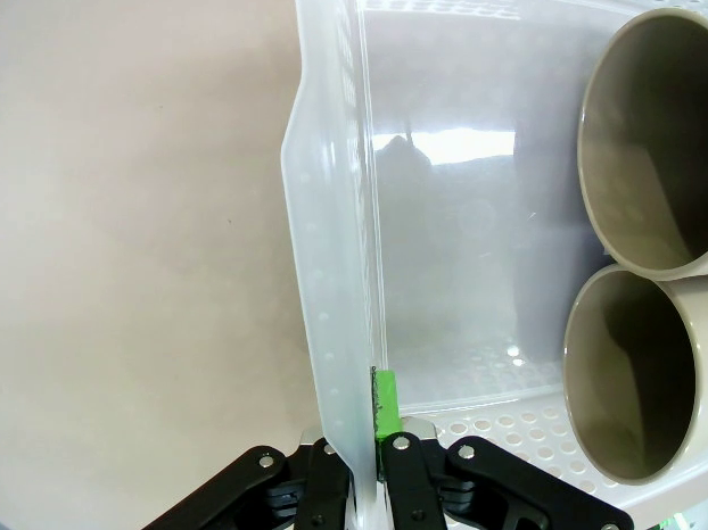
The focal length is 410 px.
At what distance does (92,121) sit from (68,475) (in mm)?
215

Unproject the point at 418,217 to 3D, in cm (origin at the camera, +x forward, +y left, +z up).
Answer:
(16.9, -2.7, 2.0)

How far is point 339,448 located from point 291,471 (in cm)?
1.4

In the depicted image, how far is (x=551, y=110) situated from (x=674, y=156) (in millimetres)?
66

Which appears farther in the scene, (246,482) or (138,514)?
(138,514)

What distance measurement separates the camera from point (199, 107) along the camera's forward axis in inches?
5.60

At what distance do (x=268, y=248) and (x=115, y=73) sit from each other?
0.318 feet

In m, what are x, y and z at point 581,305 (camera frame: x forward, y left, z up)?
(0.172, -0.106, -0.018)

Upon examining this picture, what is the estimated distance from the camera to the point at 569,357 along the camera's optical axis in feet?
0.577

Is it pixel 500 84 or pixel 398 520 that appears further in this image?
pixel 500 84

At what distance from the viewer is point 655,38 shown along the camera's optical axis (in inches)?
4.37

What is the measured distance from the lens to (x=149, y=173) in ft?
0.484

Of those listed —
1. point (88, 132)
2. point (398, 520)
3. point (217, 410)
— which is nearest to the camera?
point (398, 520)

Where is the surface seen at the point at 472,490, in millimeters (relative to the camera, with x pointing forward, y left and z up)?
(86, -29, -54)

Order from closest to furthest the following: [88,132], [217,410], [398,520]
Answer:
[398,520] < [88,132] < [217,410]

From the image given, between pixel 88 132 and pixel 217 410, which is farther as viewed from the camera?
pixel 217 410

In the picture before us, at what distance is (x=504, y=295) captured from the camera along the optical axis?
0.610ft

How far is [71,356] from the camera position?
0.551ft

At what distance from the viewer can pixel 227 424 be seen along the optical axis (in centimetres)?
19.1

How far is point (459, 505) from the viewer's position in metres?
0.089

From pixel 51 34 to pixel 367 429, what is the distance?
0.191 meters

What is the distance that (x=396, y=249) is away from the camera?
0.172 meters

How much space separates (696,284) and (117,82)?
225 mm
